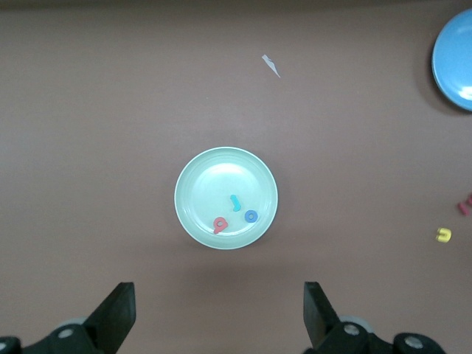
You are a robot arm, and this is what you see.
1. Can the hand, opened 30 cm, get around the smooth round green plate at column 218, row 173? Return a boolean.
true
